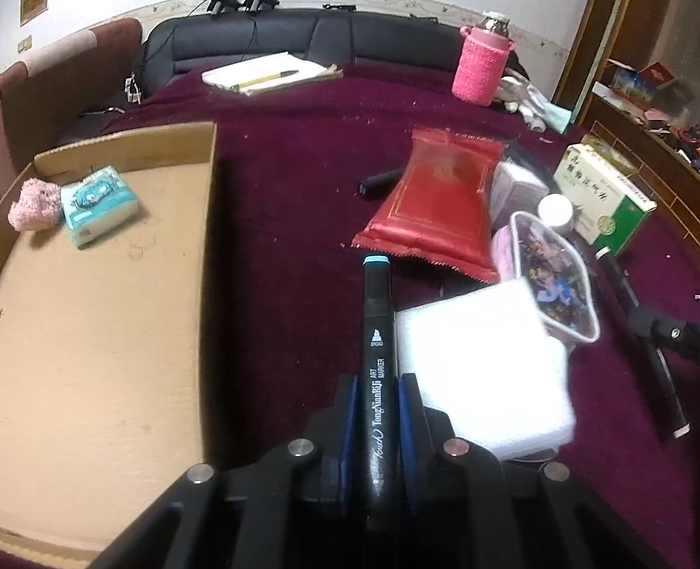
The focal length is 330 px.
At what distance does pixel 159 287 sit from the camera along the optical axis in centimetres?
16.8

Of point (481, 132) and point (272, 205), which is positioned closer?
point (272, 205)

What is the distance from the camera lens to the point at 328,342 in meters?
0.164

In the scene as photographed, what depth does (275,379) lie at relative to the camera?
148 millimetres

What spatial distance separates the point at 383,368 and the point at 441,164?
171 mm

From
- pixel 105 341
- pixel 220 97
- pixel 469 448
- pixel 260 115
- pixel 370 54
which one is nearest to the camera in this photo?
pixel 469 448

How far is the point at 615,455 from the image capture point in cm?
12.6

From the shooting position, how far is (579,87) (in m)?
1.162

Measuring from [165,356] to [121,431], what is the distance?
4.5cm

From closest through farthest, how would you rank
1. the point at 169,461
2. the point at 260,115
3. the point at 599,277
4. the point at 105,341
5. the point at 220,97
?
1. the point at 169,461
2. the point at 105,341
3. the point at 599,277
4. the point at 260,115
5. the point at 220,97

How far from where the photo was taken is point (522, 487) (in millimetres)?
59

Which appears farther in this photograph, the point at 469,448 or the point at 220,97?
the point at 220,97

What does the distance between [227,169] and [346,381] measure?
0.751 feet

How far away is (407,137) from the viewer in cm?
34.3

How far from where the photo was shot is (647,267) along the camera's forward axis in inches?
10.12

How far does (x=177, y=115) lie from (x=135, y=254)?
10.39 inches

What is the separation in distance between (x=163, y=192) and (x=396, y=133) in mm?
256

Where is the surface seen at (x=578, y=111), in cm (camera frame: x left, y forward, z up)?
(-112.2, 119.0, 89.8)

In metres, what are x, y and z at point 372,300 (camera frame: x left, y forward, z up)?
(-0.009, 0.139, -0.007)

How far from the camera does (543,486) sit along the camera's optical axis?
0.180ft

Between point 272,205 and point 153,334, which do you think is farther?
point 272,205

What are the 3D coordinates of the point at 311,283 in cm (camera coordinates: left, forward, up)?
(2.2, 18.9, 0.1)

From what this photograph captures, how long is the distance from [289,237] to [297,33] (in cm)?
136.7
